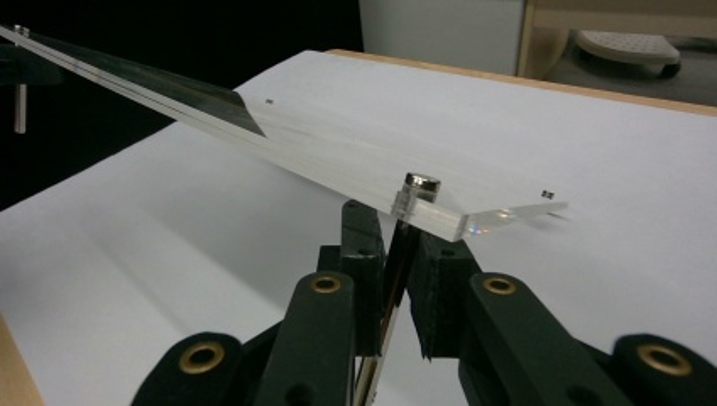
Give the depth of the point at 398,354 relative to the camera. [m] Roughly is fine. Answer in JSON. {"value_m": 0.22}
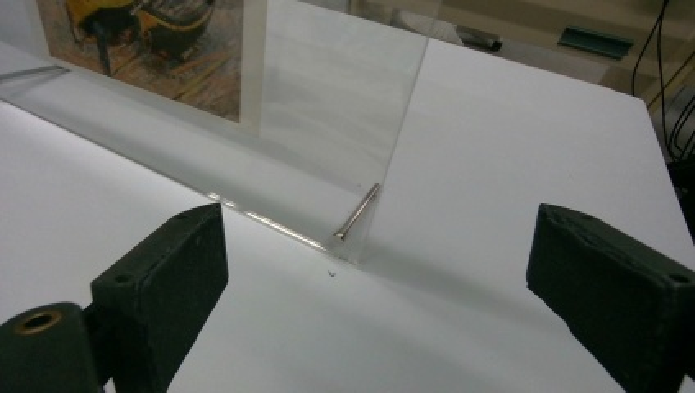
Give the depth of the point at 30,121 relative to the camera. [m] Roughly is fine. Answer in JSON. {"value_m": 0.26}
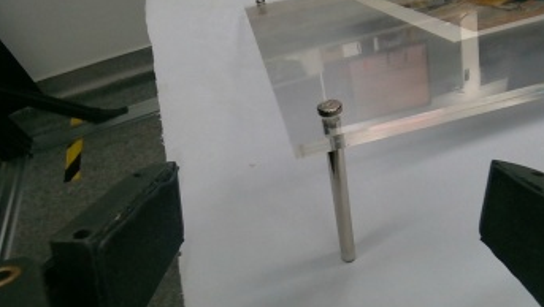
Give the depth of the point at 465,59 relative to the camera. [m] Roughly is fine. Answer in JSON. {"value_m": 0.21}
